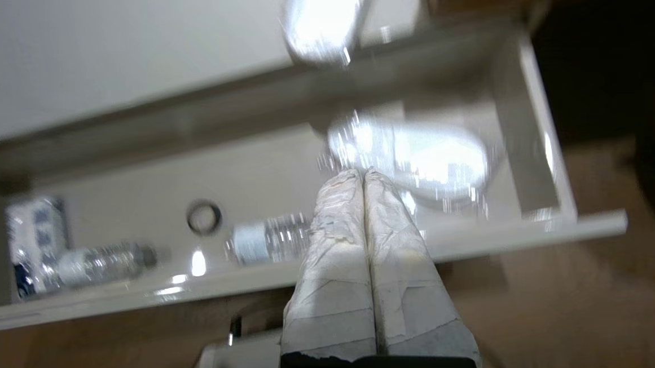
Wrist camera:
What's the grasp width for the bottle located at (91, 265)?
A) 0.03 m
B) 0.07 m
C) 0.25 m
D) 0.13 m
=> B
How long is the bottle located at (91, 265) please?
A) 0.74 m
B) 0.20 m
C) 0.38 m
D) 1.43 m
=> B
